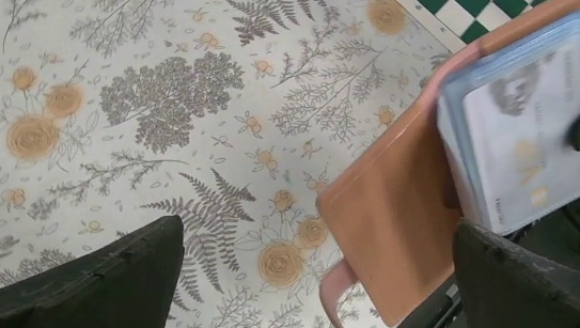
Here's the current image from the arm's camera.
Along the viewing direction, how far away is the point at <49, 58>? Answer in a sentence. The range from the camera to the point at <49, 58> is 42.5 centimetres.
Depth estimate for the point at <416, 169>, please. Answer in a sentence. From the lens, the point at <416, 169> is about 18.6 centimetres away.
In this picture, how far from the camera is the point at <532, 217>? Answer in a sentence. Seen from the camera, the point at <532, 217> lies at a depth of 22.6 centimetres.
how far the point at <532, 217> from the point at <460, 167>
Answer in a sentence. The point at <532, 217> and the point at <460, 167> are 6.1 centimetres apart.
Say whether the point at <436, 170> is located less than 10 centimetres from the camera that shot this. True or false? False
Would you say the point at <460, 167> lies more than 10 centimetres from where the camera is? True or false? True
